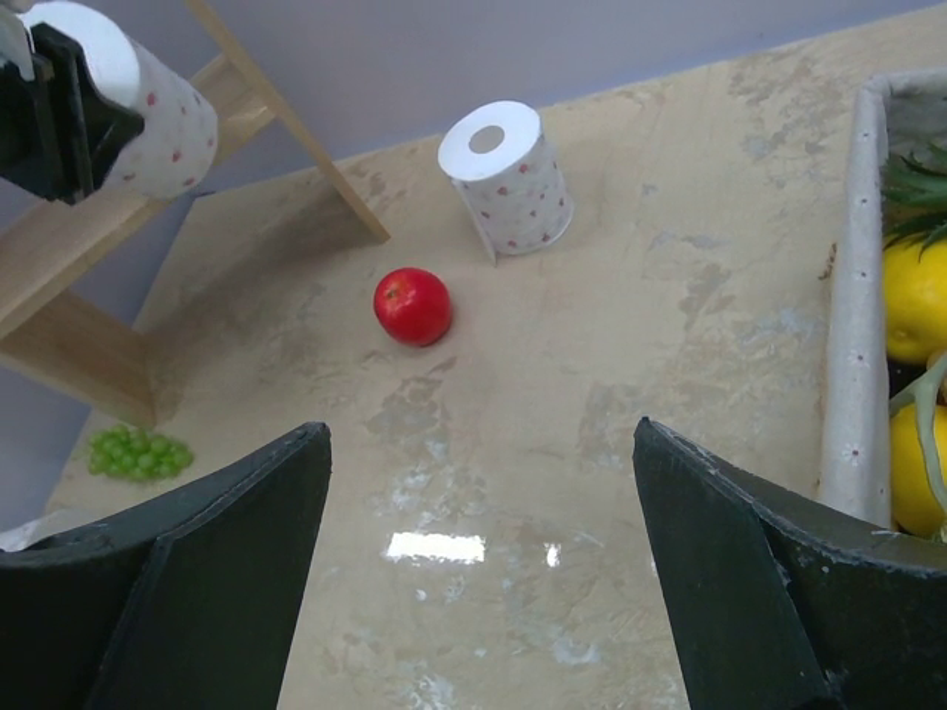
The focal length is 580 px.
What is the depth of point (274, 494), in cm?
11.0
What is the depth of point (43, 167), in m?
0.319
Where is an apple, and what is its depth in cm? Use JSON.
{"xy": [413, 306], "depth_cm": 56.8}
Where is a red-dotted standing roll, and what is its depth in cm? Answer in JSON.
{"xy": [508, 178], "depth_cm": 54.0}
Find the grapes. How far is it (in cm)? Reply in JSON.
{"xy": [138, 451], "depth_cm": 67.4}
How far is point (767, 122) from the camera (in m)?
0.585
